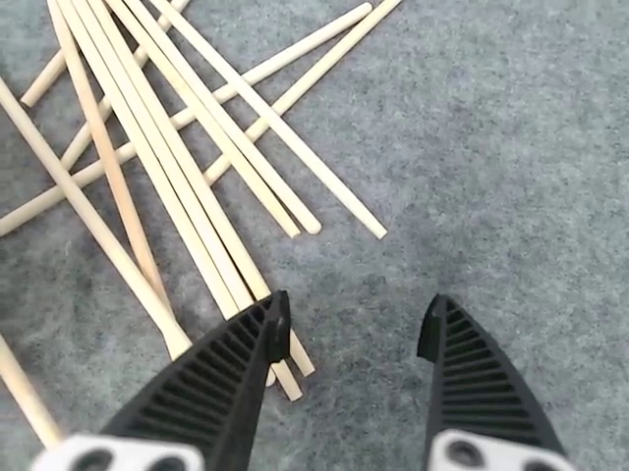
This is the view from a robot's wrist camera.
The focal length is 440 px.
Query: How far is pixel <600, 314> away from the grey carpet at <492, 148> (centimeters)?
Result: 7.7
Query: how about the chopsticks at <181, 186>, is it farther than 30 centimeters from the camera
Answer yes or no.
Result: no
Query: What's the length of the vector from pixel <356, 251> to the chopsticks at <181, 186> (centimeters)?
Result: 7.1
